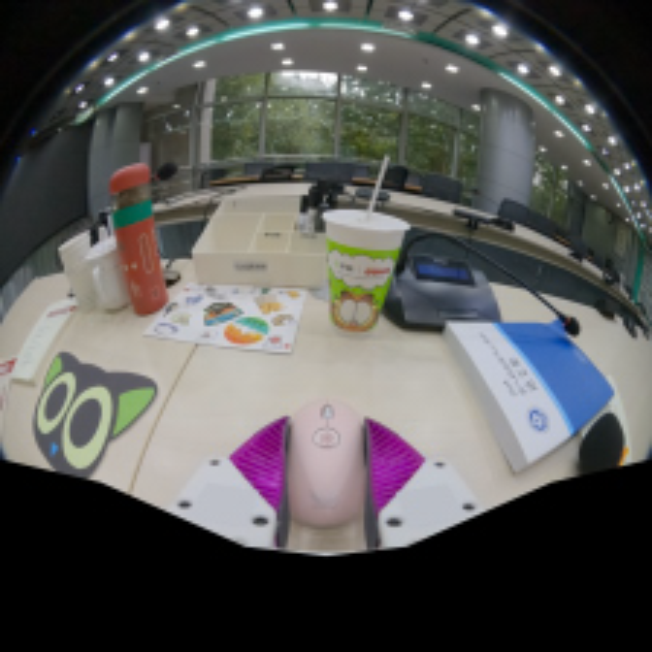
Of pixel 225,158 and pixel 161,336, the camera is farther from pixel 225,158.
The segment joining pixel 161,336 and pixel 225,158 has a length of 502.2 cm.
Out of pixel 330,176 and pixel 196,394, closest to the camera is pixel 196,394.
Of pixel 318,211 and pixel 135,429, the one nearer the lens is pixel 135,429.
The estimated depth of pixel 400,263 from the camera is 36.7 cm.
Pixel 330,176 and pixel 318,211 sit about 200.5 cm from each other.
